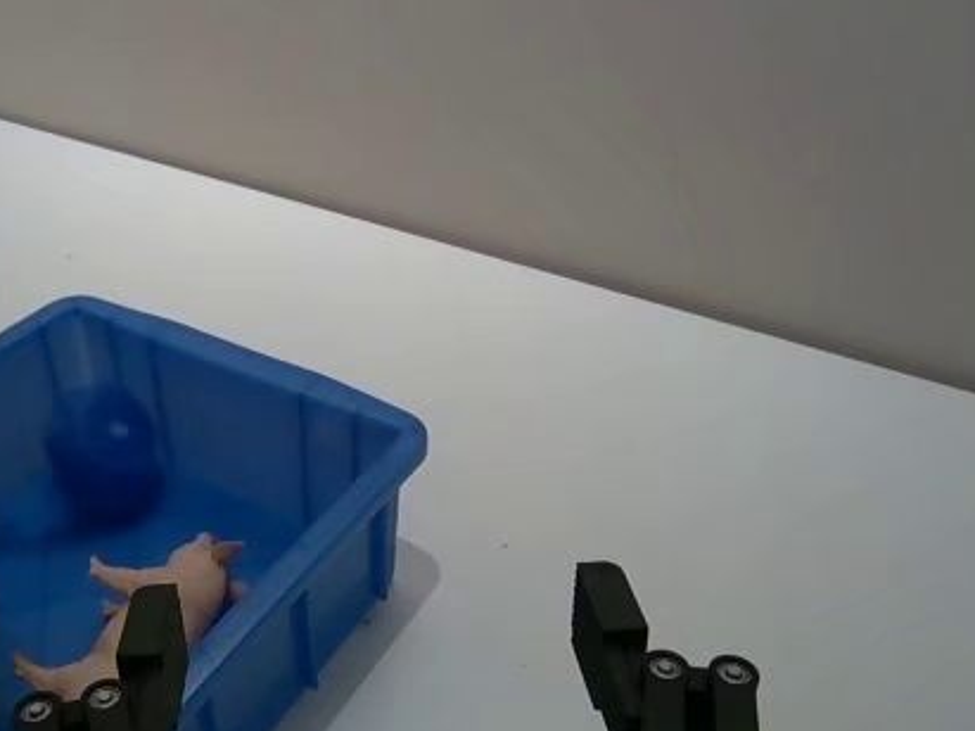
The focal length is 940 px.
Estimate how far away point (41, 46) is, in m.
0.711
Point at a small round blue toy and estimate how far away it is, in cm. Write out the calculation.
Pixel: (100, 442)
Opposite edges: (86, 390), (124, 522)
Apparent size = sqrt((124 - 86)**2 + (522 - 390)**2) = 137 px
True size ~ 5.7 cm
Distance from the camera = focal length * true size / apparent size = 940 * 5.7 / 137 = 39.1 cm
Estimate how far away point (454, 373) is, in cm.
47.8
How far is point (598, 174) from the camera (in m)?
0.523
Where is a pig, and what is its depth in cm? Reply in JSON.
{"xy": [200, 563], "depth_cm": 33.3}
